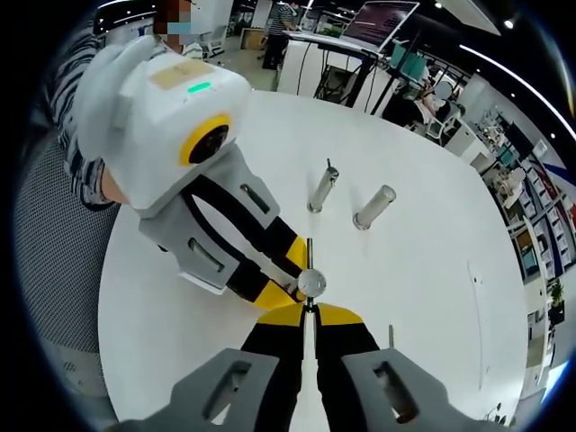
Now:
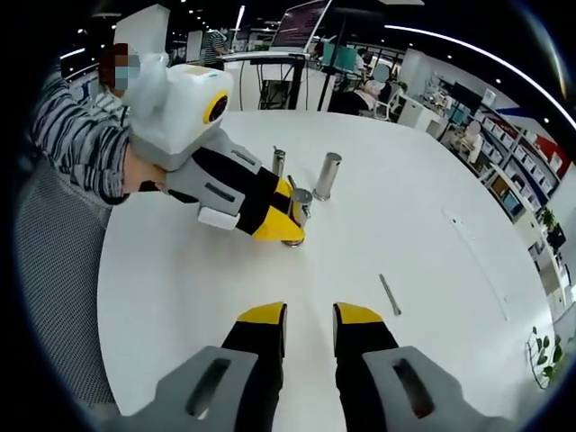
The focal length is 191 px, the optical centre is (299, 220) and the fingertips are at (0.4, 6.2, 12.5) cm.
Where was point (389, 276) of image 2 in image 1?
[397, 328]
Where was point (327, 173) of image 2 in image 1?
[375, 204]
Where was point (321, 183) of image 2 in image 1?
[366, 211]
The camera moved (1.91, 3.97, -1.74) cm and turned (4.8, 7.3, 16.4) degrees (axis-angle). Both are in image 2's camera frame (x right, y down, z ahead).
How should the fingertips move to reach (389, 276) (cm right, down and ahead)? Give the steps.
Same point in image 1: (397, 328)
Lens distortion: too large to triangulate
Depth ≈ 19.7 cm
Right of the camera ≈ 10.3 cm
Down from the camera ≈ 6.5 cm
Offset = (right, down, depth) - fingertips = (10.3, 6.5, 19.7) - (0.4, 6.2, 12.5) = (9.9, 0.3, 7.2) cm
Between the fingers? no
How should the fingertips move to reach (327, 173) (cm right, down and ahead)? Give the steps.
Same point in image 1: (375, 204)
Lens distortion: small
Corrected for the turn = (375, 204) rotated by (-4.8, -7.3, -16.4) degrees = (343, 204)
Parallax in y = 204 - 173 = 31 px
Pixels from centre = 204 - 220 = -16 px
Depth = (focal length · move down - pixels from centre · move ahead) / parallax = (191 · 3.97 - (-16) · (-1.74)) / 31 = (758.27 - 27.84) / 31 = 730.43 / 31 = 23.6 cm
Right of the camera = (x - centre x) · depth / focal length = (327 - 299) · 23.6 / 191 = 3.5 cm
Down from the camera = (y - centre y) · depth / focal length = (173 - 220) · 23.6 / 191 = -5.8 cm
Offset = (right, down, depth) - fingertips = (3.5, -5.8, 23.6) - (0.4, 6.2, 12.5) = (3.1, -12.0, 11.1) cm
Between the fingers? no
